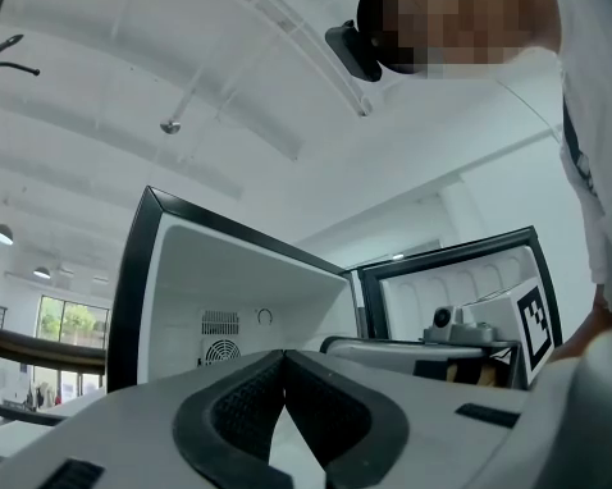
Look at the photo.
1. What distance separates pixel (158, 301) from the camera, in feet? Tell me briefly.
Around 0.9 ft.
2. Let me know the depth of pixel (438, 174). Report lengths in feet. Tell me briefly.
7.0 ft from the camera.
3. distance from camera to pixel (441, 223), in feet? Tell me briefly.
9.7 ft from the camera.
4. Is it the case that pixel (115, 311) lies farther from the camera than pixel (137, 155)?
No.
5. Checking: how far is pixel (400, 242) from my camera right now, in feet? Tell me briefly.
Roughly 10.6 ft.
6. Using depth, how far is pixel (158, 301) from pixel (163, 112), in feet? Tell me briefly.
Around 11.6 ft, point to point.
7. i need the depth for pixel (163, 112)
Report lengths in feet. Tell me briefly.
About 7.4 ft from the camera.
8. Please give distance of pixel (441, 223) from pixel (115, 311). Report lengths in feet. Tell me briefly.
approx 12.4 ft
